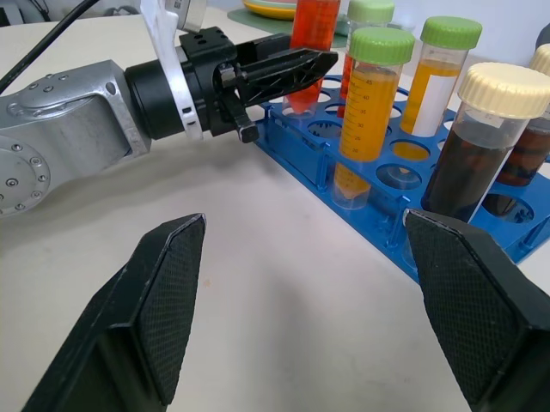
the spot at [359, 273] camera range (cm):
21
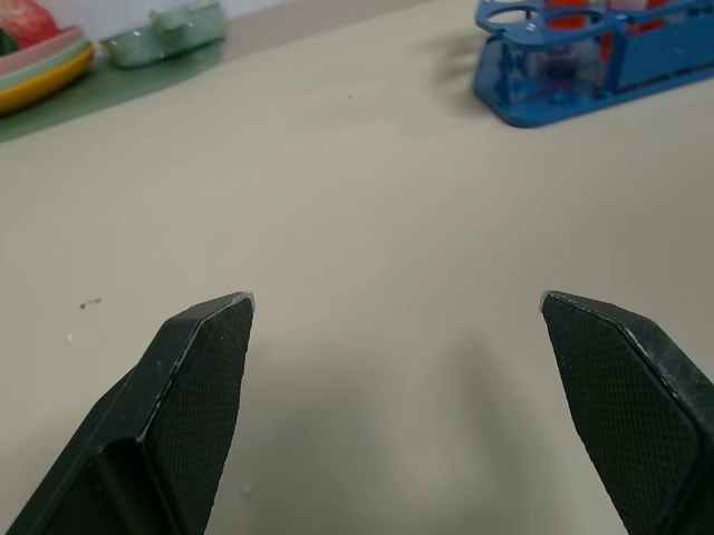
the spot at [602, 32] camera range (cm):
22
